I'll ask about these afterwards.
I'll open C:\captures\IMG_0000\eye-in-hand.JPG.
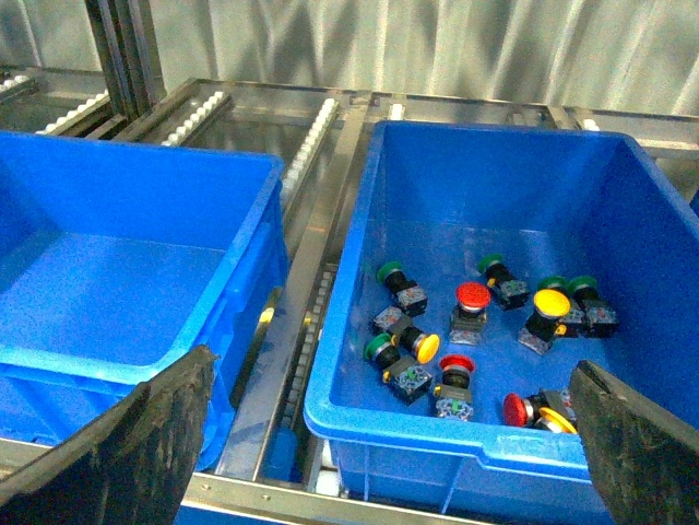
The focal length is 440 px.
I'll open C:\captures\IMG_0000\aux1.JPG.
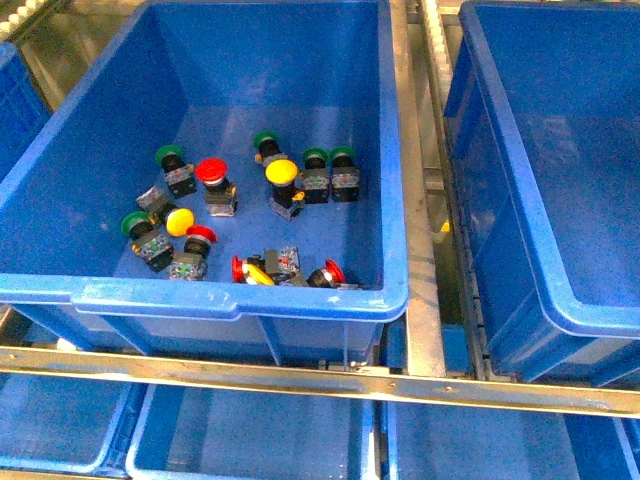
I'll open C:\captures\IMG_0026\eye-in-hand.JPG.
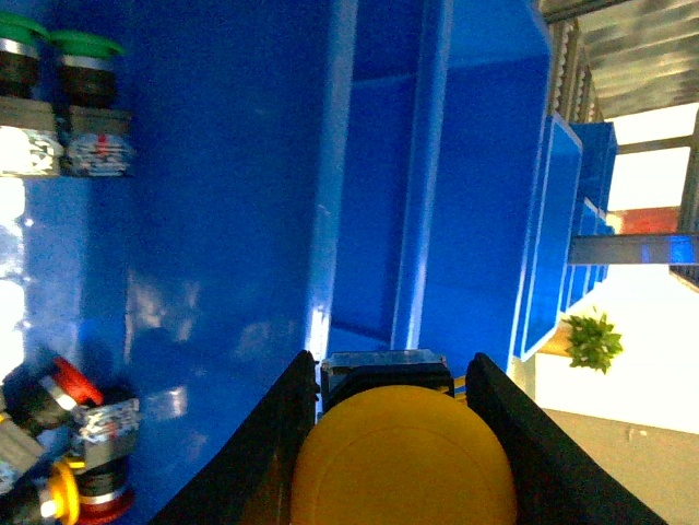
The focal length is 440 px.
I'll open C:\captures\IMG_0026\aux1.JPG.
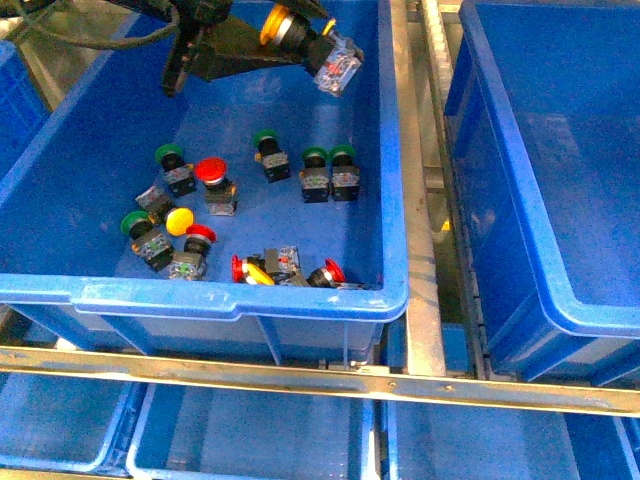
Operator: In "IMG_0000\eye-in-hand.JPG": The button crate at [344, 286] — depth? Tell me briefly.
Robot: About 39.3 centimetres from the camera.
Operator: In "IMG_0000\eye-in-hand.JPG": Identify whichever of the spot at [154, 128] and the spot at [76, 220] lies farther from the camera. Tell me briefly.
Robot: Probably the spot at [154, 128].
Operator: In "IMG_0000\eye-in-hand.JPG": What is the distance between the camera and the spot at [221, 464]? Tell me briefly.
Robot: Looks like 38.8 centimetres.
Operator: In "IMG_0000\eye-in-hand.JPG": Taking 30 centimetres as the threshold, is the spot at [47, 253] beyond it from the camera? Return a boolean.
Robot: true
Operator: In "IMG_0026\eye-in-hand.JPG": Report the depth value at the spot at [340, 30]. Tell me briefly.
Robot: About 18.5 centimetres from the camera.
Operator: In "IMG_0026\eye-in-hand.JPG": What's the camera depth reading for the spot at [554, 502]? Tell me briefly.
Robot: Roughly 6.6 centimetres from the viewpoint.
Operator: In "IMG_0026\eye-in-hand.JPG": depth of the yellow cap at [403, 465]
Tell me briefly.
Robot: Close to 6.7 centimetres.
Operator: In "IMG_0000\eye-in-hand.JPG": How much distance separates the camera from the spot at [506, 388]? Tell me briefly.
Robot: Somewhere near 48.8 centimetres.
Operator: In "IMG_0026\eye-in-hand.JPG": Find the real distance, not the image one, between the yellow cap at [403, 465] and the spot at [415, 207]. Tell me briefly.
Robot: roughly 22.9 centimetres
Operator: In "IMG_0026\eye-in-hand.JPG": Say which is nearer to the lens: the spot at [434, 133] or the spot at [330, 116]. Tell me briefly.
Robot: I'd say the spot at [330, 116].
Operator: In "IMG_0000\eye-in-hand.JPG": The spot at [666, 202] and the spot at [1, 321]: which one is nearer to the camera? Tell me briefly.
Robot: It's the spot at [666, 202].
